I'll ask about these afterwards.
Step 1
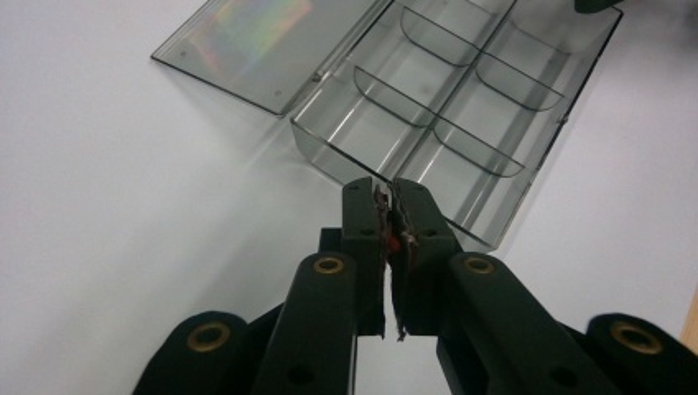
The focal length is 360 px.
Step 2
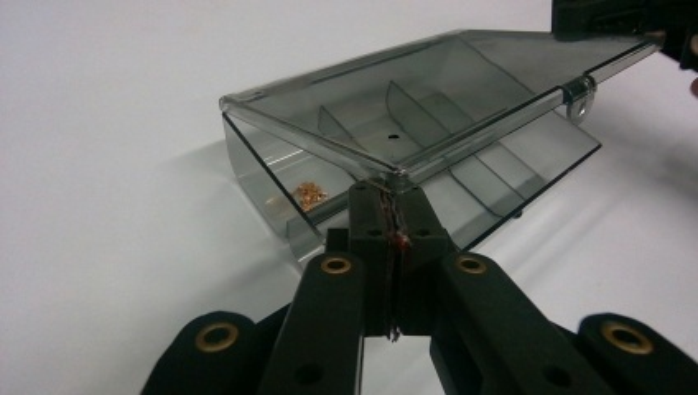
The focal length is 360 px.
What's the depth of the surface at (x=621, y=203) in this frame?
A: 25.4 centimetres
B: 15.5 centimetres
A
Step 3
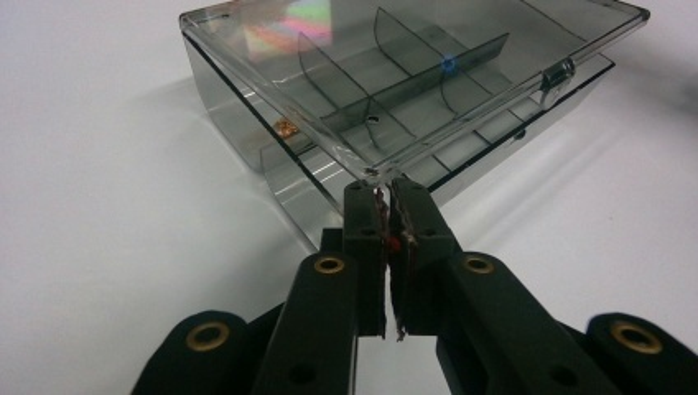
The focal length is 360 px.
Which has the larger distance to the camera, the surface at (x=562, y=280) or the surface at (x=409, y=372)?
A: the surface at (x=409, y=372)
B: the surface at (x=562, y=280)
B
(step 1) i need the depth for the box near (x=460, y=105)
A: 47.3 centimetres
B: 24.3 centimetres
B
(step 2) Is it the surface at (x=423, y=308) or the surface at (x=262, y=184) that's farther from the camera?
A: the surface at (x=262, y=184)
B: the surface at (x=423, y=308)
A
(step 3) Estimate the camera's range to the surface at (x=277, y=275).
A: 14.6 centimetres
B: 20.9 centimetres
A
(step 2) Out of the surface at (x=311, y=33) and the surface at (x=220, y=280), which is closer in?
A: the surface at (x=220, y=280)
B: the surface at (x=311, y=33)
A
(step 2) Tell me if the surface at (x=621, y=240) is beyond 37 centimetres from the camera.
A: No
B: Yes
A
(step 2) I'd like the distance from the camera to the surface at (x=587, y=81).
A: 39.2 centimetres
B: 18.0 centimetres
B
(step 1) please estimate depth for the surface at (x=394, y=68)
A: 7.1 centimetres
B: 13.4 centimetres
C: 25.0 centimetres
C
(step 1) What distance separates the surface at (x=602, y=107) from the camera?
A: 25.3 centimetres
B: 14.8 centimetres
A
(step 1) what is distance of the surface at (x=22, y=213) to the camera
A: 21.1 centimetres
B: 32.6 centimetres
A
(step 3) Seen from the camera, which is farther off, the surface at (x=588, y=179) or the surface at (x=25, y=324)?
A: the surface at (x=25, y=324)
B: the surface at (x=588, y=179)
B
